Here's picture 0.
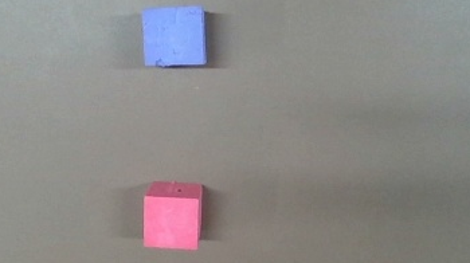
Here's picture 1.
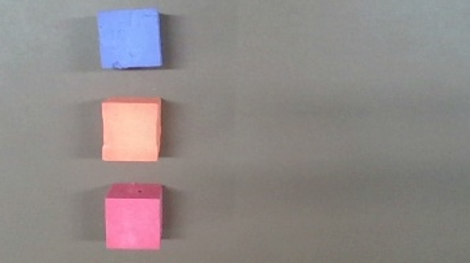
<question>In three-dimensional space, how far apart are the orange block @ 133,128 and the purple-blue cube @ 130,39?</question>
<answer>about 3.7 in</answer>
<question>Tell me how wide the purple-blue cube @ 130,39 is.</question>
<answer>about 2.6 in</answer>
